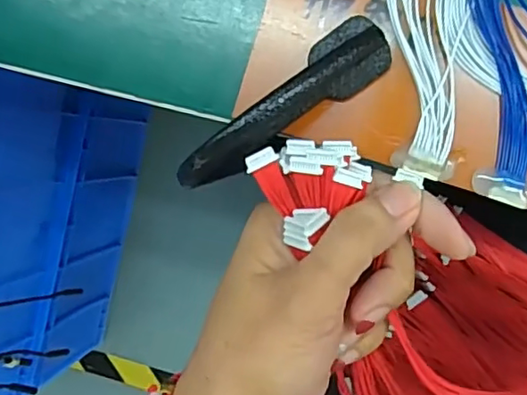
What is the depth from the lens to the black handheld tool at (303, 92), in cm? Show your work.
Opposite edges: (181, 186), (381, 30)
Actual size across the view: about 9.6 cm
Size in the image = sqrt((381 - 181)^2 + (186 - 30)^2) = 254 px
Focal length: about 590 px
Distance from the camera = focal length * actual size / size in the image = 590 * 9.6 / 254 = 22.3 cm
